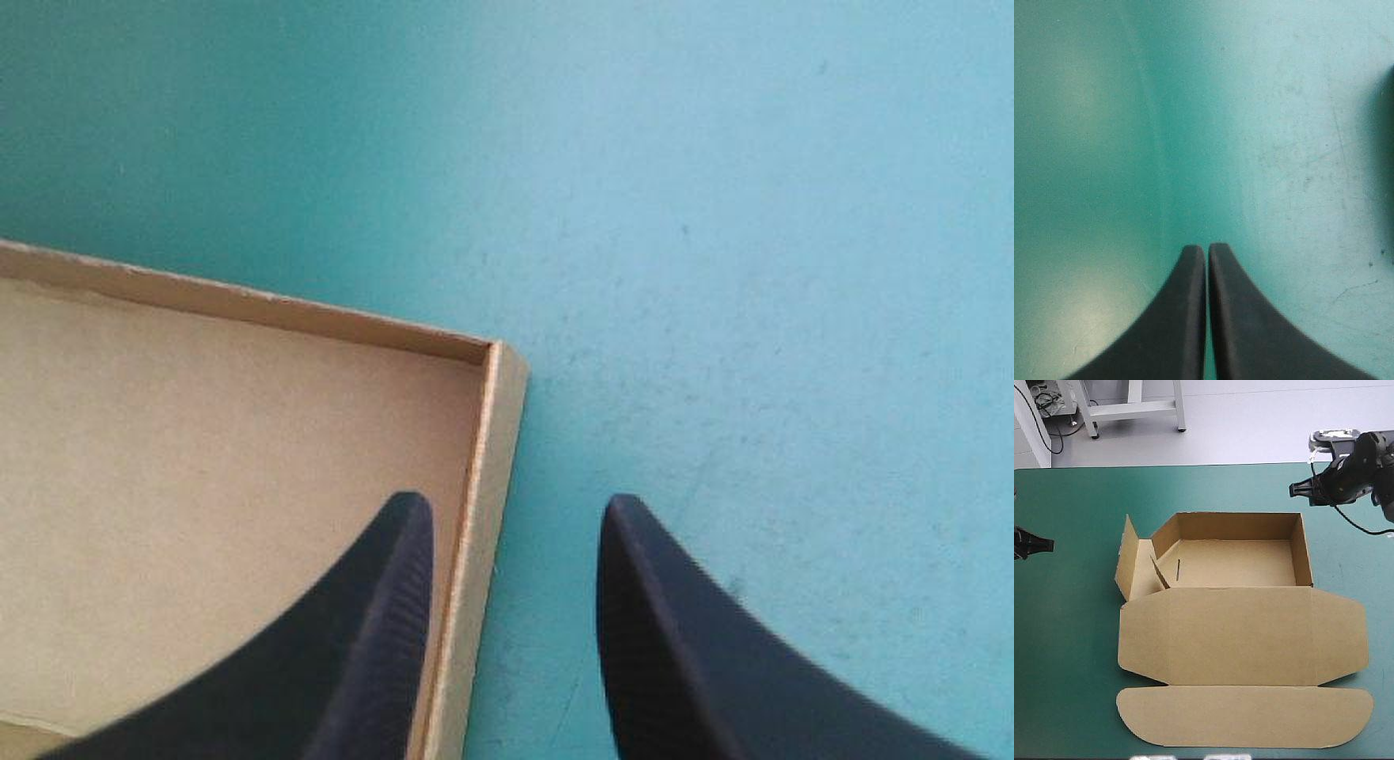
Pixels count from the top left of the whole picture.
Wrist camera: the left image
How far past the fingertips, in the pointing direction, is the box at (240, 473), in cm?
18.6
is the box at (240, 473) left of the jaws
yes
